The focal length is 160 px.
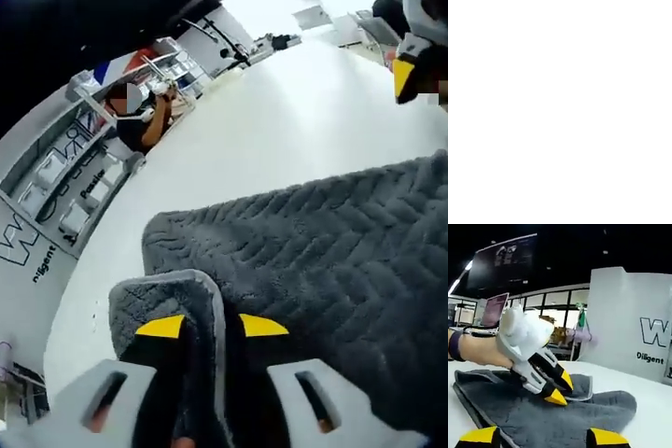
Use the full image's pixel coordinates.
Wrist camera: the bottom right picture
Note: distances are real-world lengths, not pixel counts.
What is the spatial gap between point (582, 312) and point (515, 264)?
2267mm

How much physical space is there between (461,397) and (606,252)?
3279 millimetres

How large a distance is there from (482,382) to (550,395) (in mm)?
154

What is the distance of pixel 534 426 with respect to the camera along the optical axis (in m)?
0.185

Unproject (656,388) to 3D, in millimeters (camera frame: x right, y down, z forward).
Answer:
(560, 273, 727)

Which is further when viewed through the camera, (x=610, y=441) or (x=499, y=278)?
(x=499, y=278)

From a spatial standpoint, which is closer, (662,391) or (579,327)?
(662,391)

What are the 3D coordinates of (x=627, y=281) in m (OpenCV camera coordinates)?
(1.434, -1.189, 2.916)

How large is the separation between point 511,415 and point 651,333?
3.067 meters

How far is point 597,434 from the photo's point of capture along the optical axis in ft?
0.281

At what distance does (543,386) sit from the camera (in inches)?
10.76

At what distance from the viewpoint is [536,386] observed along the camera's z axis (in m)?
0.262

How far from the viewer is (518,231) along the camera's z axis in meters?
2.359

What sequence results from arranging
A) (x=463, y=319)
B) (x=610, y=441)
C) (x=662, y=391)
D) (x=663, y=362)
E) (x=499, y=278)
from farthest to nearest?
(x=463, y=319) > (x=663, y=362) > (x=499, y=278) > (x=662, y=391) > (x=610, y=441)

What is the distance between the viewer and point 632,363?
274.0 centimetres

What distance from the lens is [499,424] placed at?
16.8cm

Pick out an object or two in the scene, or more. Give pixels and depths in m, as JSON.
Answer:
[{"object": "towel", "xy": [549, 427], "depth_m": 0.199}]

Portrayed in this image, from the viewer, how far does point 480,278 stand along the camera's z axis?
0.942 m
